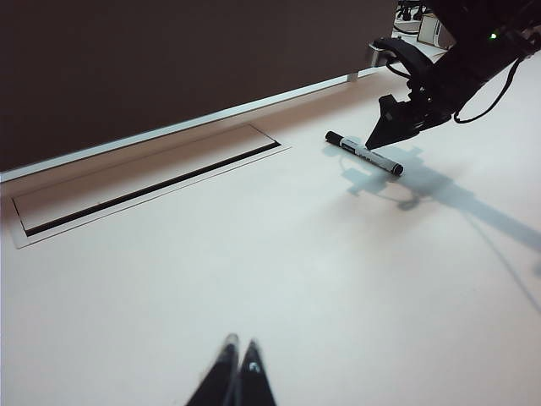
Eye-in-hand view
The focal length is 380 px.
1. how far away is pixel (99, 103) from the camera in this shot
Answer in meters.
Around 0.540 m.
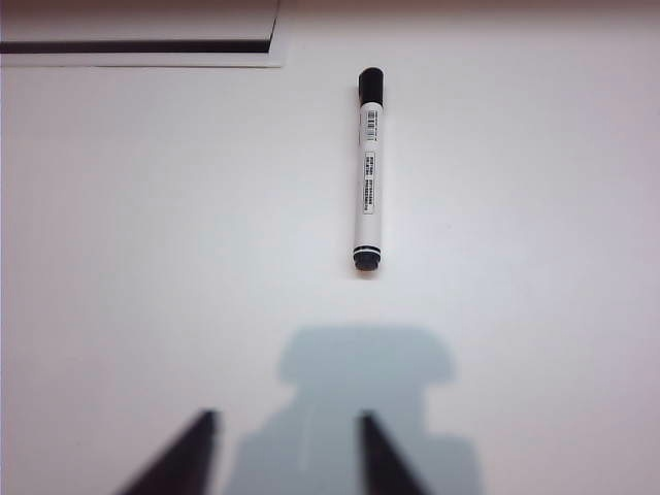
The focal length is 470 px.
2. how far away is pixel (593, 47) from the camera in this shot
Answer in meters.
Around 0.328 m.
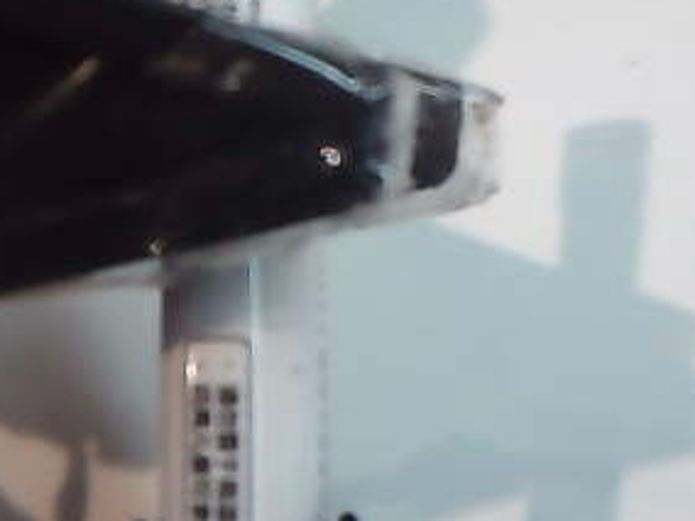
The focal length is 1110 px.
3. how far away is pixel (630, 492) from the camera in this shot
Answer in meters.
Around 0.195 m.
